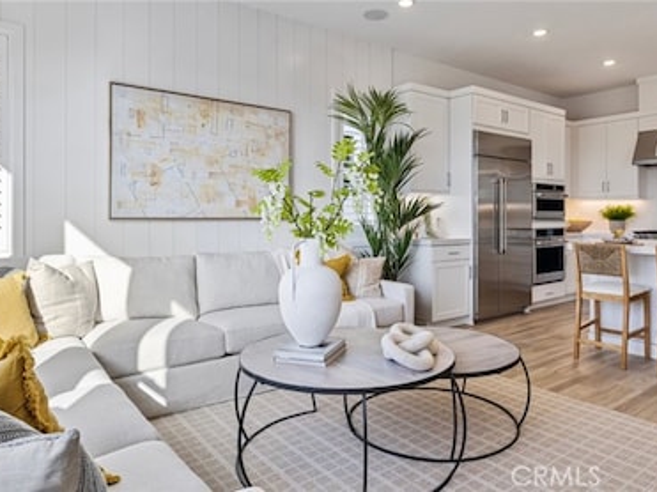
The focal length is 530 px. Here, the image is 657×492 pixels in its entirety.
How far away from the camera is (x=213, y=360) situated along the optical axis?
3034 millimetres

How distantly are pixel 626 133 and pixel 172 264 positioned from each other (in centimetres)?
551

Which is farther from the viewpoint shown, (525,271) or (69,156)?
(525,271)

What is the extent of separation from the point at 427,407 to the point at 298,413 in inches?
27.4

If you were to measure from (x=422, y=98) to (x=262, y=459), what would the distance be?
3.80 m

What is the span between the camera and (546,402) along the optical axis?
2868mm

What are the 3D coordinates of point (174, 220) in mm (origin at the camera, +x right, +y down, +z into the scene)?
(-1106, -186, 3944)

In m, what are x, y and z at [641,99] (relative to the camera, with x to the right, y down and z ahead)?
(3.72, -1.73, 6.00)

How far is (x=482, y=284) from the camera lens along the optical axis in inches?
204

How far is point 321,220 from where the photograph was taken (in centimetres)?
221

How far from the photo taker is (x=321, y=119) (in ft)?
15.2

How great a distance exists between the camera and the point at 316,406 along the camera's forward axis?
291cm

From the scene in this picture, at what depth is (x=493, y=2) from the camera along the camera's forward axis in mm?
4042

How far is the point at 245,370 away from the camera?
6.76 feet

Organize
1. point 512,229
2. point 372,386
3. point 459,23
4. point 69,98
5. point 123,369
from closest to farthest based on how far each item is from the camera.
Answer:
point 372,386, point 123,369, point 69,98, point 459,23, point 512,229

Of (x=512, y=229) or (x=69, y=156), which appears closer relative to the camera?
(x=69, y=156)

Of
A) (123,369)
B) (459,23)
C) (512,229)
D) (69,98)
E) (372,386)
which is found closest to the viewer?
(372,386)

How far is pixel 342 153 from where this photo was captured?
2186 millimetres

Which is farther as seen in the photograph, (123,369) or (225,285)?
(225,285)

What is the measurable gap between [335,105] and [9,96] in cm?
242

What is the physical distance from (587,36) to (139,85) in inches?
153

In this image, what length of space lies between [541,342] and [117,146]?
3.58m

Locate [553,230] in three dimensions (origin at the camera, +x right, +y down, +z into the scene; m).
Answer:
(2.65, -0.18, 6.02)
